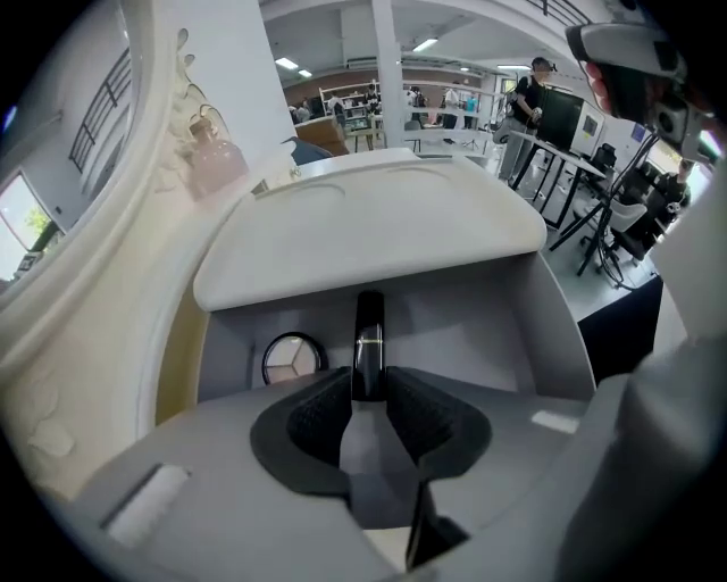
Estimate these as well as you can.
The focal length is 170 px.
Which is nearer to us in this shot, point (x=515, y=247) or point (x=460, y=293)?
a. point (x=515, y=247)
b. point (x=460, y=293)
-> a
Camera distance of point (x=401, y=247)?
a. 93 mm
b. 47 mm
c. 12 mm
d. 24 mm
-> a
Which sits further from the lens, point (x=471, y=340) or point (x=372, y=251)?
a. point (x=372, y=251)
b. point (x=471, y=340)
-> b
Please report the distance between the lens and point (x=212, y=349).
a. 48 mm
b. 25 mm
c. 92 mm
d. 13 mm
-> c
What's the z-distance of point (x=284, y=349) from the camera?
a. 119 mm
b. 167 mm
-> a
